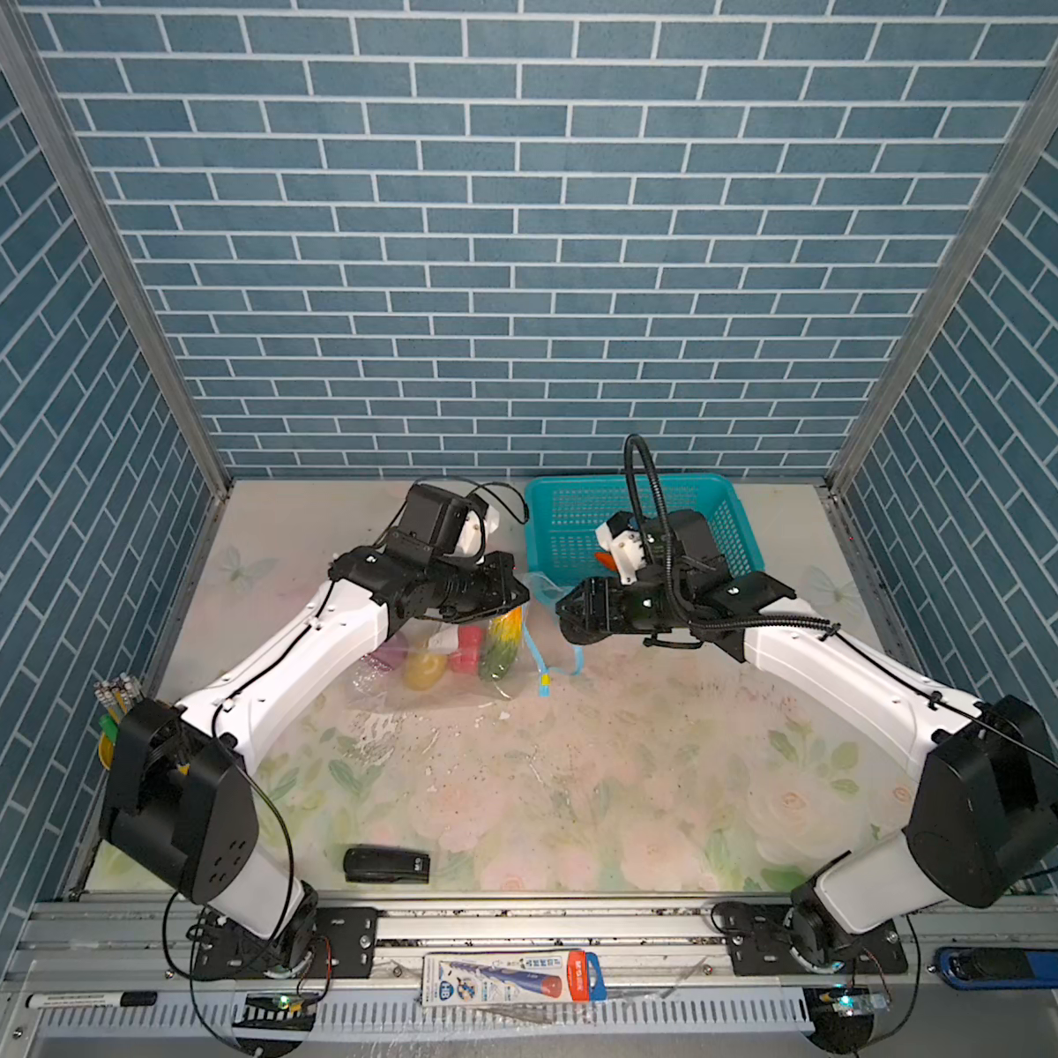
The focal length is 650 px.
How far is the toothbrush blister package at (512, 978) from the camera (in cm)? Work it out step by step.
Edges: (419, 978), (605, 978)
Physical size ≈ 21.0 cm
Size in pixels = 605 − 419 = 186 px
Depth = focal length × physical size ÷ size in pixels = 650 × 21.0 ÷ 186 = 73.4 cm
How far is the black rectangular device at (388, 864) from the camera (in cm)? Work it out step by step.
Edges: (345, 864), (432, 864)
Physical size ≈ 10.4 cm
Size in pixels = 432 − 345 = 87 px
Depth = focal length × physical size ÷ size in pixels = 650 × 10.4 ÷ 87 = 77.7 cm
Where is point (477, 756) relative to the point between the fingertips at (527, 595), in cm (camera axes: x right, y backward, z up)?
-6.7, -7.9, -22.9
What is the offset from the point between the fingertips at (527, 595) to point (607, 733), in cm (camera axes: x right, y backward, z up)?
11.8, -10.8, -20.6
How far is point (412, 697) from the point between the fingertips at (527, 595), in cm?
26.2
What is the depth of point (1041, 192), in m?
0.82
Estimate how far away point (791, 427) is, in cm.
118.3
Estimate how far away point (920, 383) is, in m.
1.04
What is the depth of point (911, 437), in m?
1.07
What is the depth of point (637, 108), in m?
0.79
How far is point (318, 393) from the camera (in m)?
1.11
